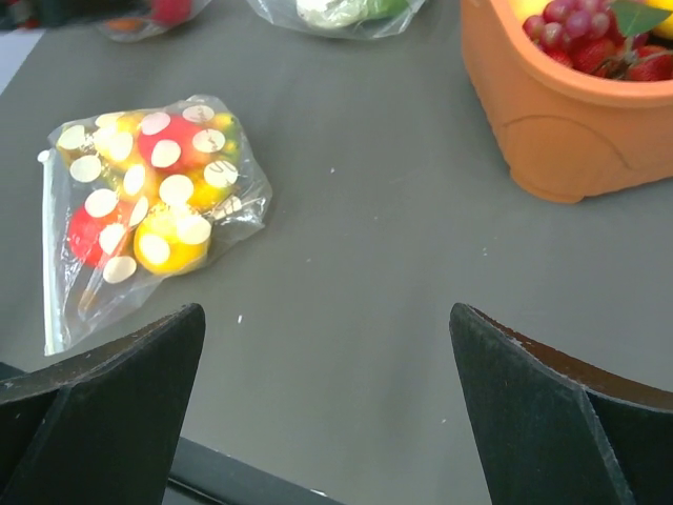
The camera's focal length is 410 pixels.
Camera distance of pixel (x=362, y=57)? Use a full sentence. From where the picture was taken, pixel (x=362, y=57) is about 508 millimetres away.
I want to know how far pixel (x=55, y=429) is from the camera. Use a full sentence. The distance from the camera to pixel (x=55, y=429) is 69 millimetres.
Between pixel (x=568, y=257) and pixel (x=283, y=174), which is further from where the shot was taken? Use a full sentence. Of pixel (x=283, y=174) and pixel (x=568, y=257), the one farther from the camera is pixel (x=283, y=174).
Estimate, in the real 3D scene, the distance from pixel (x=197, y=15) to pixel (x=568, y=257). Use a full sentence. Measured in 3D, the distance from pixel (x=197, y=15) to pixel (x=568, y=257) is 604 millimetres.
How far is pixel (x=283, y=174) to pixel (x=55, y=429)? Use a full sentence. Going straight from pixel (x=283, y=174) to pixel (x=55, y=429) covers 415 millimetres.
